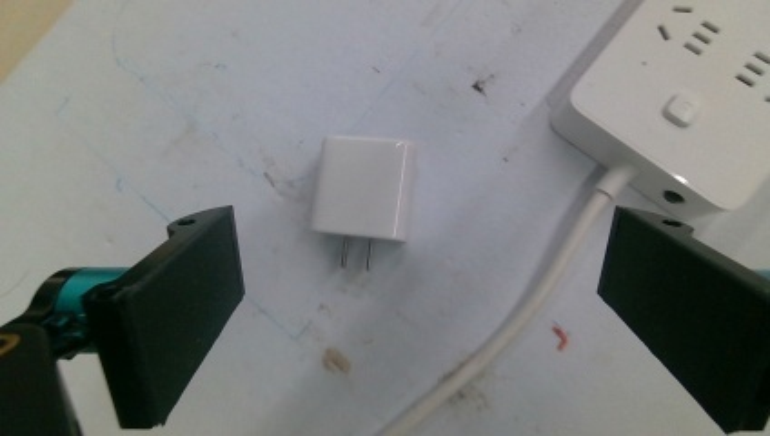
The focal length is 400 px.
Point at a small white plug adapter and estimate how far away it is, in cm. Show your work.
Pixel: (364, 191)
Edge pixels: (357, 237), (370, 138)
Size in pixels = √((370 - 357)² + (237 - 138)²) = 100 px
True size ≈ 4.9 cm
Distance from the camera = focal length × true size / size in pixels = 400 × 4.9 / 100 = 19.6 cm
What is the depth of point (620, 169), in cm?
18.3
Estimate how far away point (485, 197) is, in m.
0.206
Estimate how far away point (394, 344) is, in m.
0.201
